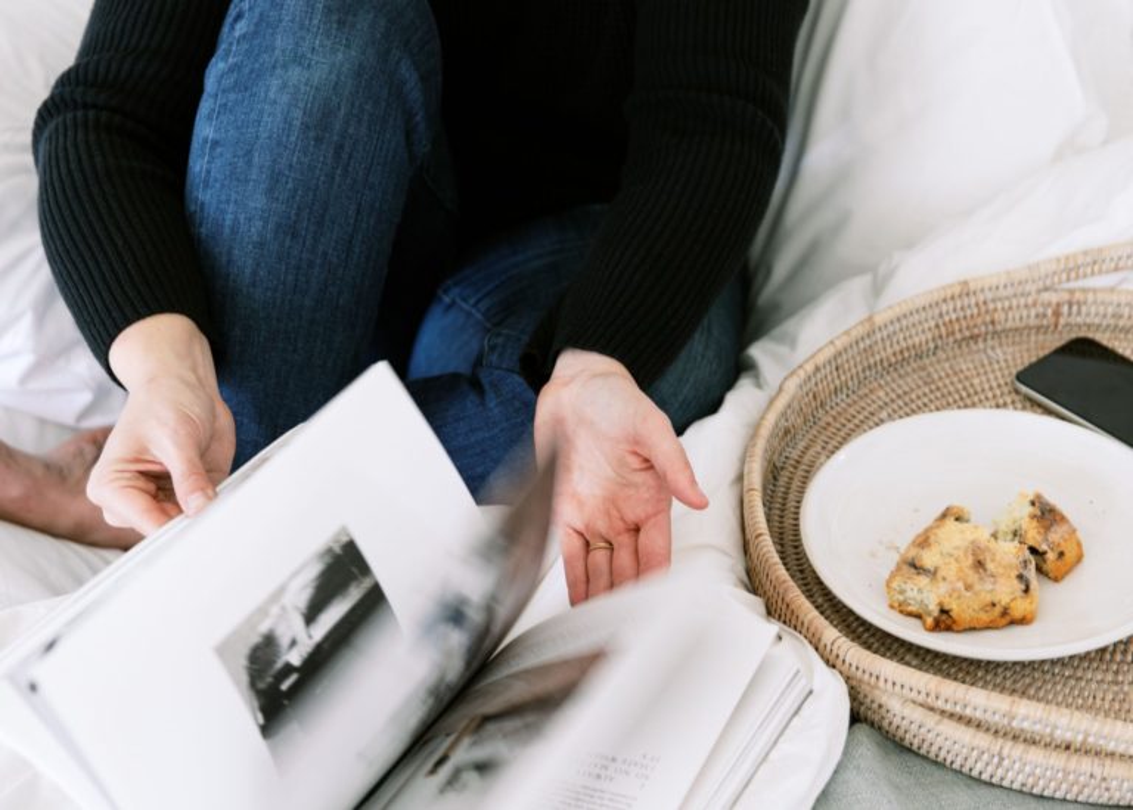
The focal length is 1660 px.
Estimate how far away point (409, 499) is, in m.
0.907
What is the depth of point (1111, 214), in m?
1.284
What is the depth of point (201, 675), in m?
0.829
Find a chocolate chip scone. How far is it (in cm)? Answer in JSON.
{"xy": [964, 577], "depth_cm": 102.4}
